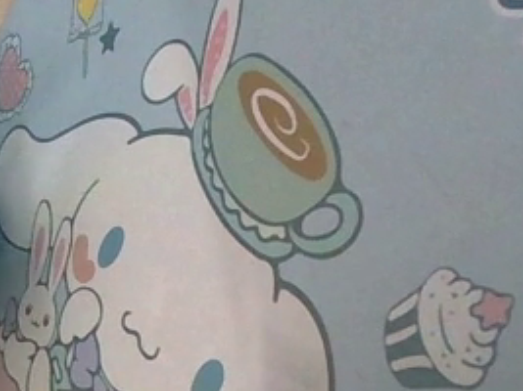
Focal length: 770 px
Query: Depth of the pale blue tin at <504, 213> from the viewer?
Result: Looks like 9.0 cm.
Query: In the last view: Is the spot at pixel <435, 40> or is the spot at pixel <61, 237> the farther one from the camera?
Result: The spot at pixel <61, 237> is further away.
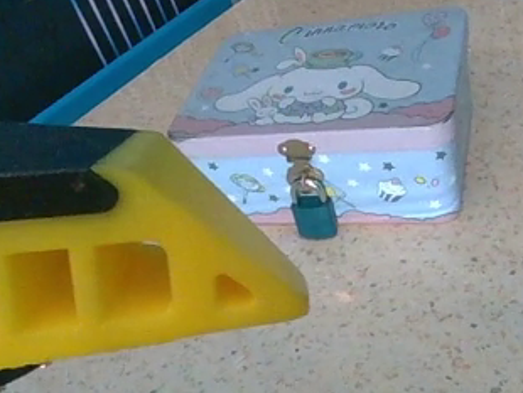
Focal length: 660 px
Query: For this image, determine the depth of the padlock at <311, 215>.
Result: Estimated at 40.5 cm.
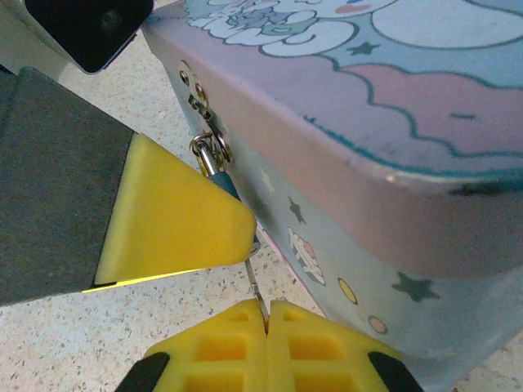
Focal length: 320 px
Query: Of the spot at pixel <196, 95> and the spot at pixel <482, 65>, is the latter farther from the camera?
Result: no
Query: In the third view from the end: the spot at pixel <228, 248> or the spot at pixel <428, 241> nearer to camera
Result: The spot at pixel <428, 241>, I think.
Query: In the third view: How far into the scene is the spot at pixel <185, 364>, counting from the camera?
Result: Looks like 6.1 cm.
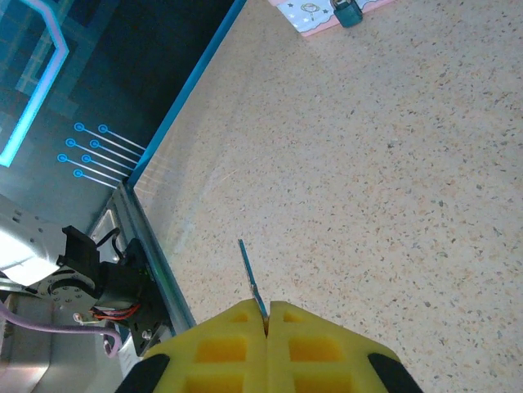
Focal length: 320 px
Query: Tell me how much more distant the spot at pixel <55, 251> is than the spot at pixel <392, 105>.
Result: The spot at pixel <55, 251> is farther by 6.2 cm.
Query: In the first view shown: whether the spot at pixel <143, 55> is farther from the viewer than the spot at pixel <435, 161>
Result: yes
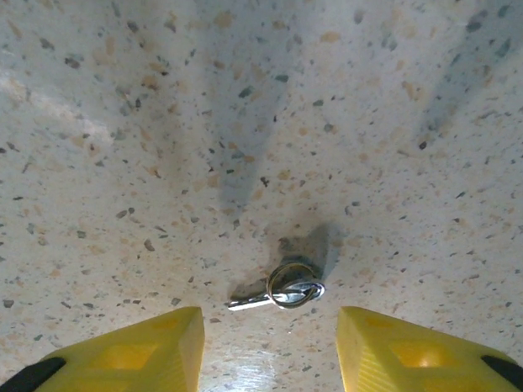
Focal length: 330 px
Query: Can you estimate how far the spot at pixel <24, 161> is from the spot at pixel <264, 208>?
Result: About 5.6 cm, straight-line.
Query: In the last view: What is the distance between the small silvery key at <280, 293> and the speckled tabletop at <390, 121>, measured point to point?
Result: About 5.9 cm, straight-line.
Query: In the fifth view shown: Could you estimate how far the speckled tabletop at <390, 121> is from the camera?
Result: Estimated at 7.8 cm.
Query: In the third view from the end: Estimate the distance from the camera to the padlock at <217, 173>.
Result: It's roughly 11.6 cm from the lens.
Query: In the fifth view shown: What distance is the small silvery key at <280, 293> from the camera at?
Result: 10.1 cm, roughly.
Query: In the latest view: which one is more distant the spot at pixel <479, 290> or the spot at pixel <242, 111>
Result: The spot at pixel <479, 290> is farther.
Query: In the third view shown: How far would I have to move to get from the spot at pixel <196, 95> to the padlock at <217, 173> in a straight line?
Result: Somewhere around 2.8 cm.
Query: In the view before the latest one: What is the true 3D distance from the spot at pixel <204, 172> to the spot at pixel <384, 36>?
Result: It's about 29.7 cm.
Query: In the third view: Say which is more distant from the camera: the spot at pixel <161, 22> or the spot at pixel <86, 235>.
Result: The spot at pixel <161, 22> is further.
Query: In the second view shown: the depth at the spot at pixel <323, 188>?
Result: That's 39.7 cm.
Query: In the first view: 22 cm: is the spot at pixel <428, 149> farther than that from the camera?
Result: no
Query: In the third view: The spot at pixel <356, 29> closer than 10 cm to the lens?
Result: yes
